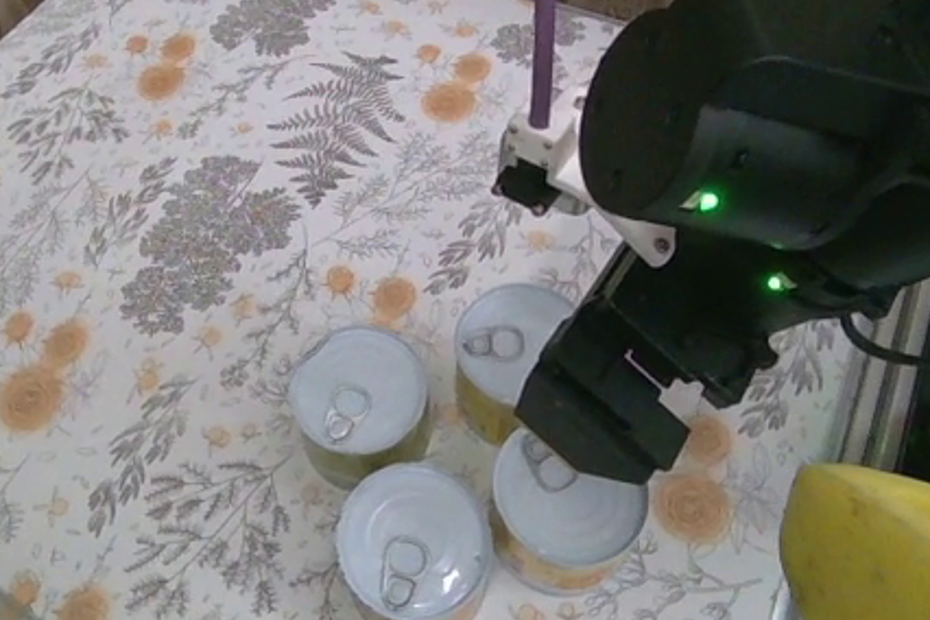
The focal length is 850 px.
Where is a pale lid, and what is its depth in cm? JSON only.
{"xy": [575, 518], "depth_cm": 40.5}
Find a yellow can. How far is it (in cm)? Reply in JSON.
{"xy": [511, 322], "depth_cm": 47.2}
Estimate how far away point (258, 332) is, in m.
0.554
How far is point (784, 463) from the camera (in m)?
0.469
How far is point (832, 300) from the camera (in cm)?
26.9
